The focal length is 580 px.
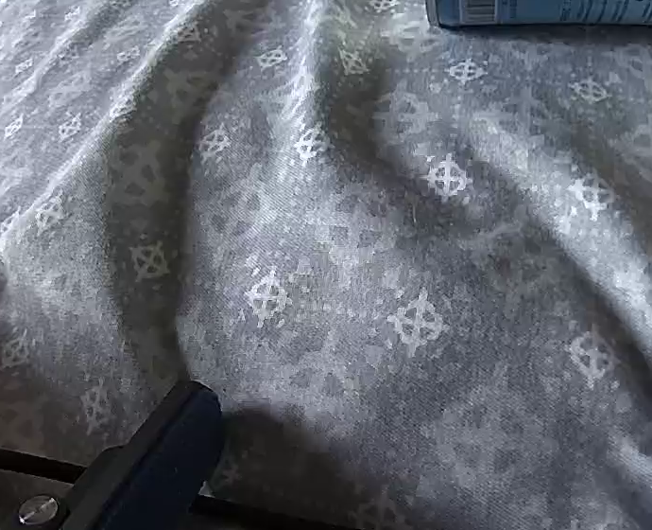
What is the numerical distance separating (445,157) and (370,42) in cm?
5.9

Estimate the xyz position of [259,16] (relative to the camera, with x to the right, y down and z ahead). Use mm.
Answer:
(-29, -95, 213)

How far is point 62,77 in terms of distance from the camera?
9.09 inches

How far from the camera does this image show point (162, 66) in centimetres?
19.8

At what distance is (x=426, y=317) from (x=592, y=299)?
3.8 cm

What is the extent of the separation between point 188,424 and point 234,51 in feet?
0.471

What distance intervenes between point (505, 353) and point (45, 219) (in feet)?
0.478

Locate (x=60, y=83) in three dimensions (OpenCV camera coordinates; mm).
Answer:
(-120, -74, 229)

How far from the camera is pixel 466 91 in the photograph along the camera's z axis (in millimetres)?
162

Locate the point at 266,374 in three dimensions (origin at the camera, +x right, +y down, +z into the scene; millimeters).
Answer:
(-14, 25, 131)

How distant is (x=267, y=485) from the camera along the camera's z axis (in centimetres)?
11.7

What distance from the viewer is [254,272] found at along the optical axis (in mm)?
148

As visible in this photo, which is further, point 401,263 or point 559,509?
point 401,263

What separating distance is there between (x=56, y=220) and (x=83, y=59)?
0.100m

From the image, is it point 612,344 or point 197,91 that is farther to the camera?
point 197,91

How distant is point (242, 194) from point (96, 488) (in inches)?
3.83

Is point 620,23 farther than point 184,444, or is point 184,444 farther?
point 620,23

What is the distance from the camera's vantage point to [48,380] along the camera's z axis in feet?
0.477

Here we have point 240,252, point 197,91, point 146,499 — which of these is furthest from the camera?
point 197,91

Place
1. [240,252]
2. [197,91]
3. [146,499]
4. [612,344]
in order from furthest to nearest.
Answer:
[197,91]
[240,252]
[612,344]
[146,499]

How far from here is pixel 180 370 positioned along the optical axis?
0.453ft

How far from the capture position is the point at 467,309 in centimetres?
12.6

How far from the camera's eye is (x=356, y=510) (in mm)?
109
